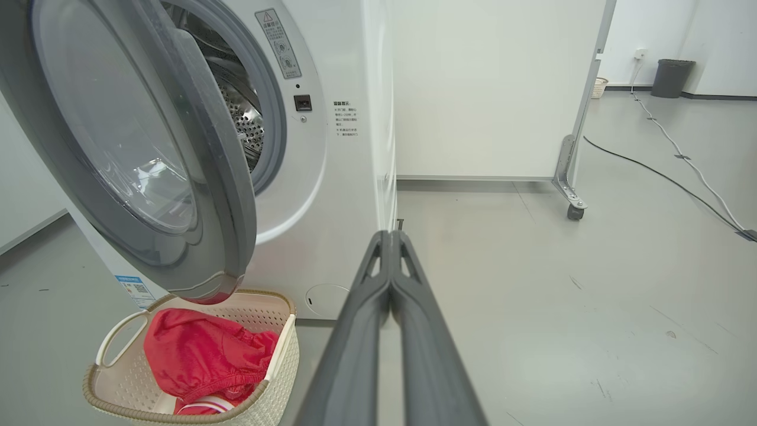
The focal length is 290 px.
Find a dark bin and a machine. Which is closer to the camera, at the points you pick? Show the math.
Dark bin: pixel (674, 70), depth ≈ 220.6 cm
Machine: pixel (201, 107), depth ≈ 20.4 cm
Compare the depths: 20.4 < 220.6
Closer to the camera: machine
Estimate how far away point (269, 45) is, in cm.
35.7
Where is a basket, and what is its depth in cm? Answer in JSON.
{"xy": [125, 394], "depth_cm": 44.5}
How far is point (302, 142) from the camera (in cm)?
42.3
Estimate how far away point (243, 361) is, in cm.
46.0
